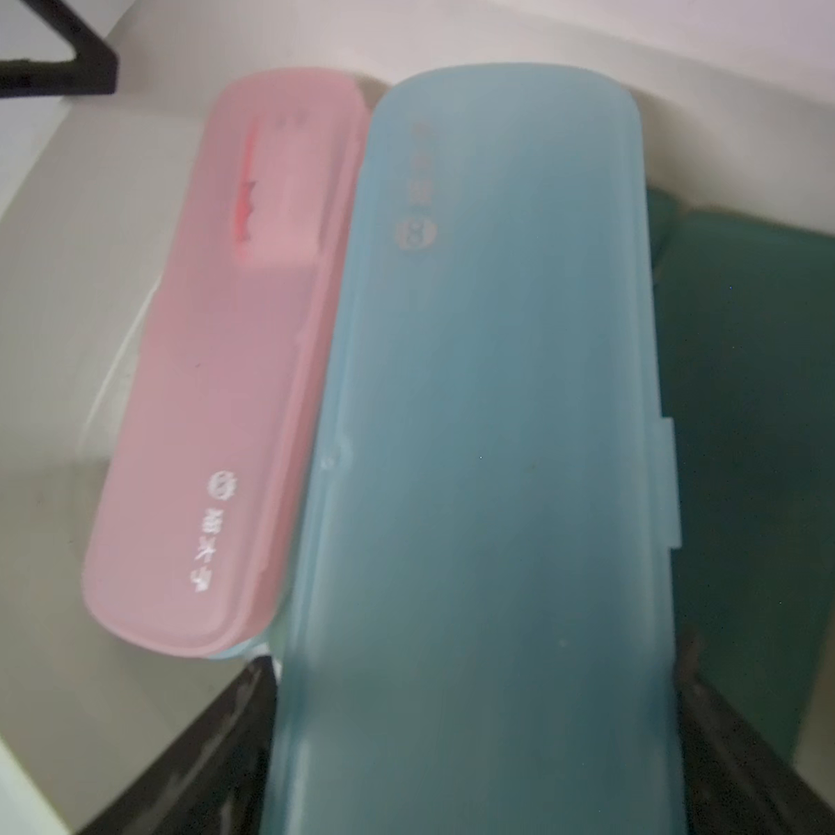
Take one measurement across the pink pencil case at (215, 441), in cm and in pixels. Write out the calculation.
Physical size ≈ 20.6 cm
Edge pixels: (164, 653), (306, 68)
Apparent size = √((306 - 164)² + (653 - 68)²) = 602 px
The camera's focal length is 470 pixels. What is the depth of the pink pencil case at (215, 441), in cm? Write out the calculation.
Depth = focal length · physical size / apparent size = 470 · 20.6 / 602 = 16.1 cm
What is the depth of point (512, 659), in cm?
9.2
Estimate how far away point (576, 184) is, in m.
0.120
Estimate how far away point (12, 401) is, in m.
0.212
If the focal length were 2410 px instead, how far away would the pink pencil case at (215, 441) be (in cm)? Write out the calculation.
Depth = focal length · physical size / apparent size = 2410 · 20.6 / 602 = 82.5 cm
